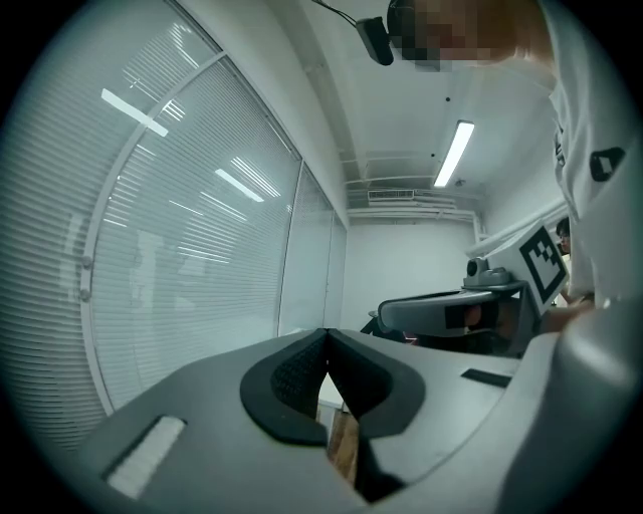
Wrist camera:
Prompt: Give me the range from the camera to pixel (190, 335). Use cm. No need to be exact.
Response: I'd say 51 cm.

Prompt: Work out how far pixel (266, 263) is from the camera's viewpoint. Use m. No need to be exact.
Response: Maybe 1.01 m.

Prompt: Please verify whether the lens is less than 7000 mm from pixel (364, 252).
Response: yep

